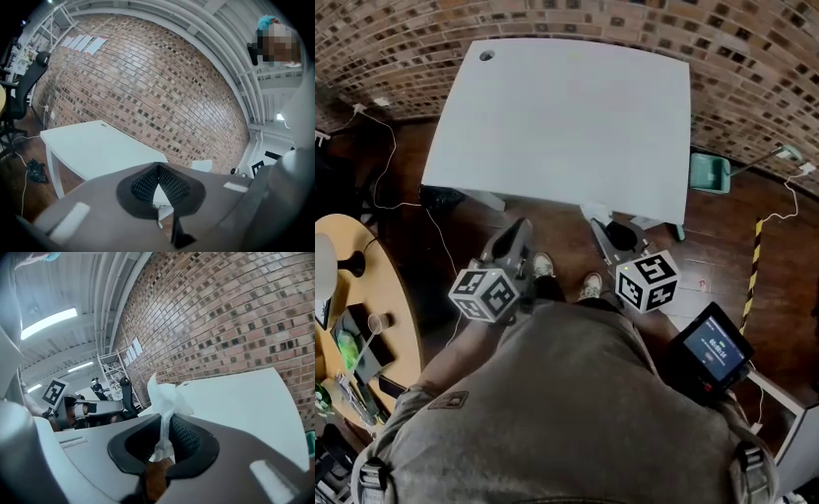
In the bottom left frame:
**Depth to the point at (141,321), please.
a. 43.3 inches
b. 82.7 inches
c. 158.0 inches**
a

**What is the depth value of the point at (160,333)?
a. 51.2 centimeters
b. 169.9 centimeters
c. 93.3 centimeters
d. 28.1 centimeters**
c

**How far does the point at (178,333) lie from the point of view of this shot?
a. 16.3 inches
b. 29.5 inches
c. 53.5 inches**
b

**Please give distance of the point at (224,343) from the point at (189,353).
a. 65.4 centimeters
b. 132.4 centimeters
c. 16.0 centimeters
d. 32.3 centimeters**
d

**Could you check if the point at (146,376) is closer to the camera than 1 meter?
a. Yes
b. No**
b

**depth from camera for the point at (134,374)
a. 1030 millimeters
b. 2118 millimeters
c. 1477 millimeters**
b

